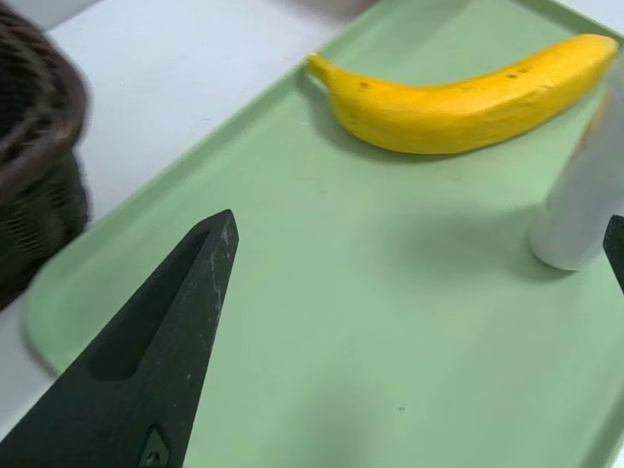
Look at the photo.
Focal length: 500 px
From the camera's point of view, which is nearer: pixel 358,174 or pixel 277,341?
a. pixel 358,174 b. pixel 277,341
b

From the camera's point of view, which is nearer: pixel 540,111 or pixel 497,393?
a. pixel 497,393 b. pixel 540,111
a

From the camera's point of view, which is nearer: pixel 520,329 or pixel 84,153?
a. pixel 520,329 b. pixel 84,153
a

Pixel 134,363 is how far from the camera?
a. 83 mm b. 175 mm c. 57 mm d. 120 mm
a

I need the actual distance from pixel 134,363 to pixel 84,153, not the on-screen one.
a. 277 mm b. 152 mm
a

